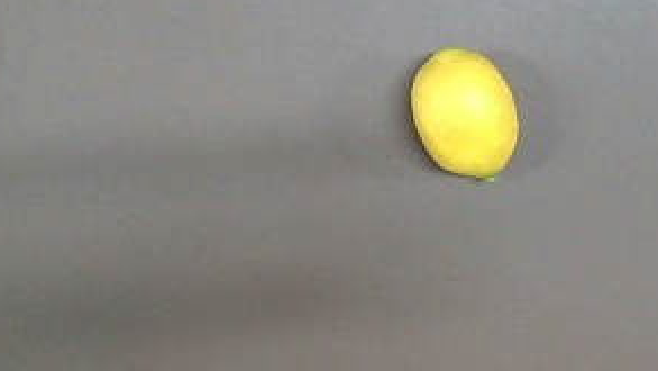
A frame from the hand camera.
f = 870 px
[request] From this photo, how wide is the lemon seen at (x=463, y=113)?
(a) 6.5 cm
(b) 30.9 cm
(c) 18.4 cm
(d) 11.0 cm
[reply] a
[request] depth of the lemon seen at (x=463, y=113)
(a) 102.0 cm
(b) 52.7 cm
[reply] b
